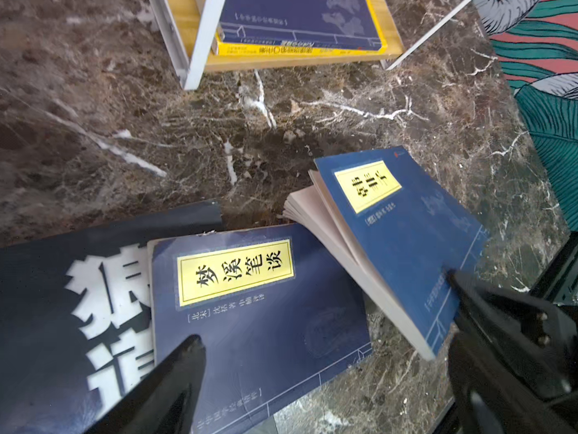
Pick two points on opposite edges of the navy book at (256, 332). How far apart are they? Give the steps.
Physical size ~ 18.2 cm
Edges: (155, 347), (365, 317)
Apparent size = sqrt((365 - 155)**2 + (347 - 317)**2) = 212 px
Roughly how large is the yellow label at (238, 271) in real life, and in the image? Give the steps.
Physical size ~ 8.9 cm
Edges: (178, 282), (292, 262)
Apparent size = sqrt((292 - 178)**2 + (282 - 262)**2) = 116 px
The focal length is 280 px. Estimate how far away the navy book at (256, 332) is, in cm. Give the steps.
Depth = focal length * physical size / apparent size = 280 * 18.2 / 212 = 24.0 cm
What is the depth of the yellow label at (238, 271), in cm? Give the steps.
Depth = focal length * physical size / apparent size = 280 * 8.9 / 116 = 21.5 cm
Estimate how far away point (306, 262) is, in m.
0.253
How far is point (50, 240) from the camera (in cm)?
17.0
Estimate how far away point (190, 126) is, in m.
0.248
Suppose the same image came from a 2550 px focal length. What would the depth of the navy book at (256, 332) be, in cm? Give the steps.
Depth = focal length * physical size / apparent size = 2550 * 18.2 / 212 = 218.9 cm
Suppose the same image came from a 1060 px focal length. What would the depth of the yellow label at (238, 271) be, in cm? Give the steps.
Depth = focal length * physical size / apparent size = 1060 * 8.9 / 116 = 81.3 cm
